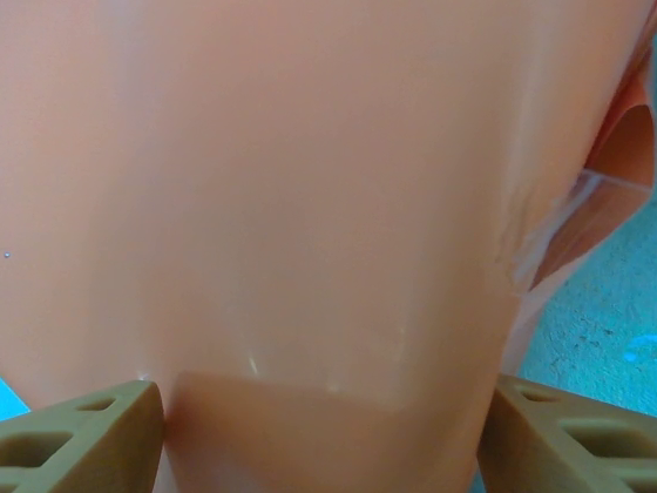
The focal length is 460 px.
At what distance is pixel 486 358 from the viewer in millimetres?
75

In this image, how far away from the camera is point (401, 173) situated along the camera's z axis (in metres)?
0.078

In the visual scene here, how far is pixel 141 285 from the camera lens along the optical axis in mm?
100

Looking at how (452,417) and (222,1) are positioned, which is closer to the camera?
(452,417)

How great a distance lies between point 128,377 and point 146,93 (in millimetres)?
65

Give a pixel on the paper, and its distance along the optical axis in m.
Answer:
(291, 162), 0.087 m

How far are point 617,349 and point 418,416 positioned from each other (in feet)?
0.243

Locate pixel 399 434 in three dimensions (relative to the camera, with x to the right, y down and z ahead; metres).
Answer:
(0.011, 0.029, 0.073)

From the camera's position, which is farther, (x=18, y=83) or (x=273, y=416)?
(x=18, y=83)

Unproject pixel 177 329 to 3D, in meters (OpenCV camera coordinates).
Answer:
(-0.031, 0.017, 0.093)

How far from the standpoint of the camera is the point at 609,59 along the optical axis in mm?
71

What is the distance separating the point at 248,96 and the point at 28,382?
93mm

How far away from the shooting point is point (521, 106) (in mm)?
73

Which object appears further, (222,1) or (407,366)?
(222,1)

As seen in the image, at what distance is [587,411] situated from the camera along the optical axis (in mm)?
75

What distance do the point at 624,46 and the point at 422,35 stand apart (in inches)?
1.23

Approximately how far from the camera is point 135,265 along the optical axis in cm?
10.1

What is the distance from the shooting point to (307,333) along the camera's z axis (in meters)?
0.080
